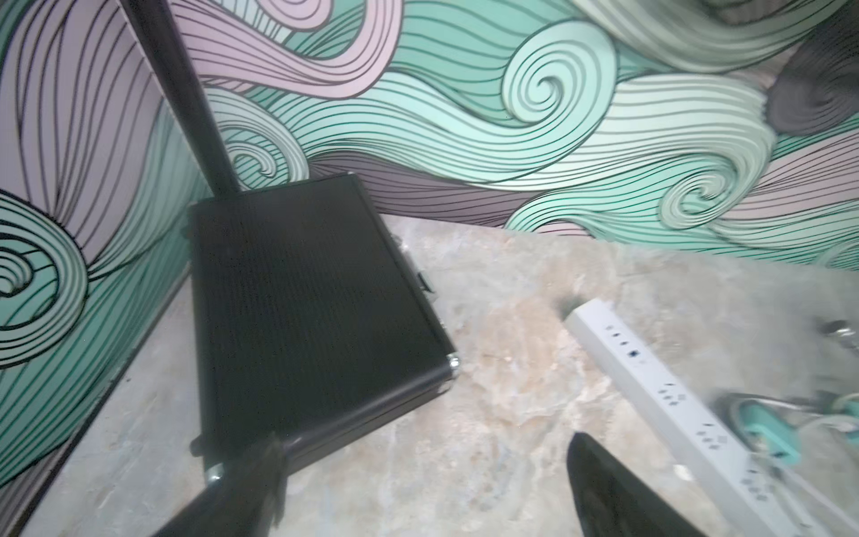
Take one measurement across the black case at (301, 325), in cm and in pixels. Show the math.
Real span ≈ 21.2 cm
Edge pixels: (196, 345), (429, 302)
Span in pixels = √((429 − 196)² + (345 − 302)²) = 237 px
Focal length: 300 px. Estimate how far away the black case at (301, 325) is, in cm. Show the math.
Distance from the camera = focal length × real span ÷ span in pixels = 300 × 21.2 ÷ 237 = 26.8 cm
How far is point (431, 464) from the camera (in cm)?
28.1
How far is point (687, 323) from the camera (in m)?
0.405
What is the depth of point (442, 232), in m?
0.461
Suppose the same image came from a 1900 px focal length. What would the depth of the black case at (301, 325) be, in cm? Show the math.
Distance from the camera = focal length × real span ÷ span in pixels = 1900 × 21.2 ÷ 237 = 170.0 cm
